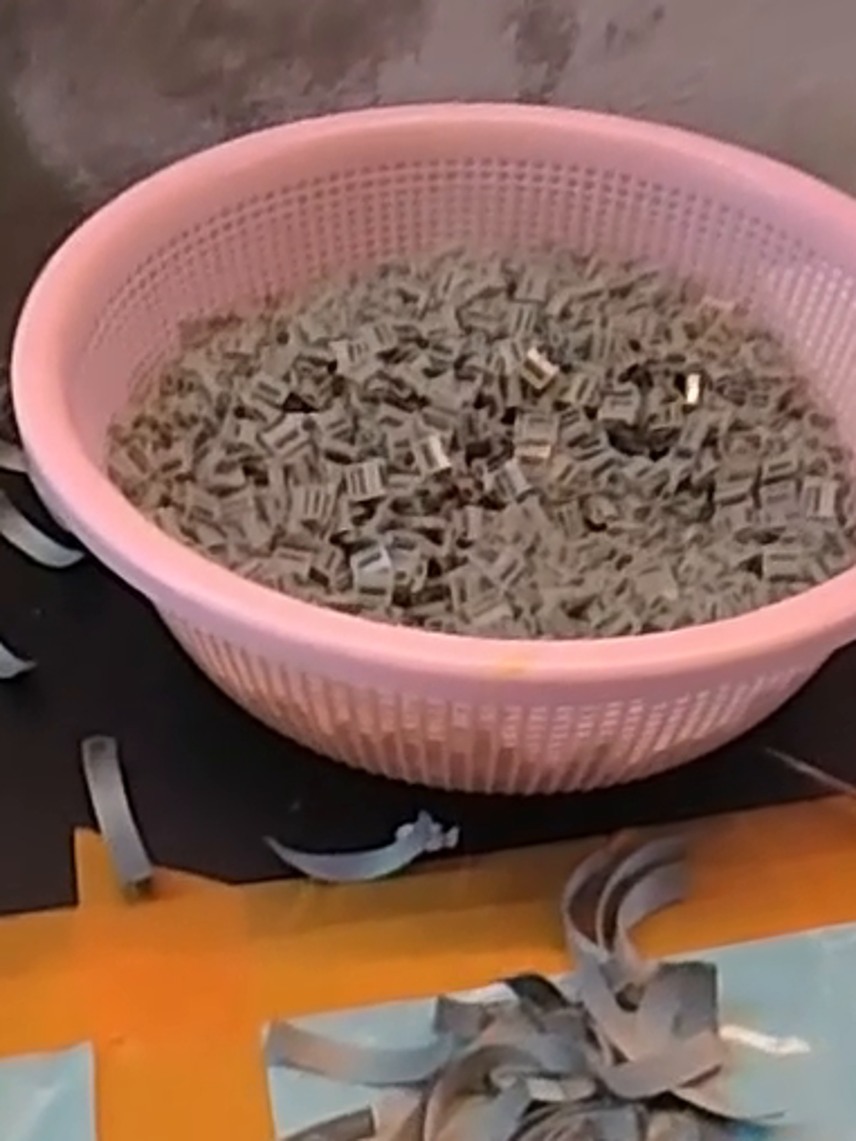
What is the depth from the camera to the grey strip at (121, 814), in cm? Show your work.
Opposite edges: (92, 735), (137, 893)
Physical size parallel to the image plane ≈ 4.6 cm
Size in pixels = √((137 - 92)² + (893 - 735)²) = 164 px
Focal length ≈ 1410 px
Depth = focal length × physical size / size in pixels = 1410 × 4.6 / 164 = 39.5 cm
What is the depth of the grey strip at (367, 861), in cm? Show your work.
Opposite edges: (281, 860), (459, 830)
Physical size parallel to the image plane ≈ 5.0 cm
Size in pixels = √((459 - 281)² + (860 - 830)²) = 181 px
Depth = focal length × physical size / size in pixels = 1410 × 5.0 / 181 = 39.0 cm
